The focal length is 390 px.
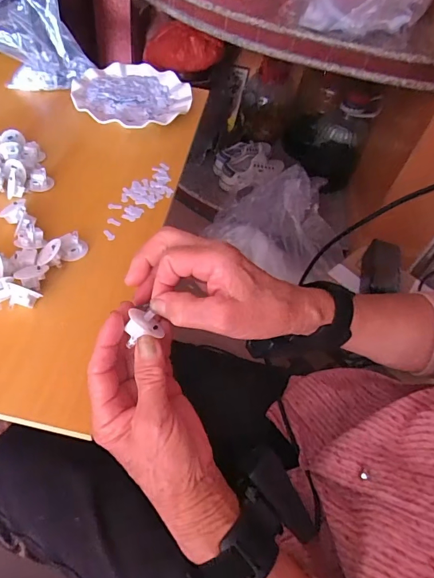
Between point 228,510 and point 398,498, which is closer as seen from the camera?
point 228,510

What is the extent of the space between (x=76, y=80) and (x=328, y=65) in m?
0.521

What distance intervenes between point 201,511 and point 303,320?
0.154m

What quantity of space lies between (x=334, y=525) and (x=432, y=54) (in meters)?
0.831

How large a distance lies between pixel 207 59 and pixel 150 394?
105.6 cm

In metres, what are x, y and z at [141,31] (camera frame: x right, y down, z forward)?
(-0.235, -0.795, 1.146)

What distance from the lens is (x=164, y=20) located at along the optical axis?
3.370ft

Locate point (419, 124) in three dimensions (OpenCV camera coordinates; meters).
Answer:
(0.546, -0.450, 1.089)

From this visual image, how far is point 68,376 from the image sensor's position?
338 millimetres

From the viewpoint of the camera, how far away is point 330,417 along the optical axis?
1.484 feet

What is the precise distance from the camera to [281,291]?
0.302m

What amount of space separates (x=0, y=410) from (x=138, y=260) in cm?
16.2

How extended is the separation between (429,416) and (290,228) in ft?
2.520

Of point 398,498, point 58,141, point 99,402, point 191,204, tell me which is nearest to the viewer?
point 99,402

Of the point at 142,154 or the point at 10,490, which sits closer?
the point at 10,490

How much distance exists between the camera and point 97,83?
59.6cm

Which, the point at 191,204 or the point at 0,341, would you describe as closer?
the point at 0,341

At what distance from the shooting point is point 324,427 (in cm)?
44.7

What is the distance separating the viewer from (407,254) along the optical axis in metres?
1.118

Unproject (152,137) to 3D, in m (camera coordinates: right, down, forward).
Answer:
(-0.094, -0.219, 0.547)

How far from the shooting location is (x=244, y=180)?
1229 millimetres

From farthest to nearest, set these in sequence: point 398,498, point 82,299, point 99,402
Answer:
point 82,299 > point 398,498 > point 99,402

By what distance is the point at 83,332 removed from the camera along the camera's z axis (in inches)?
14.38
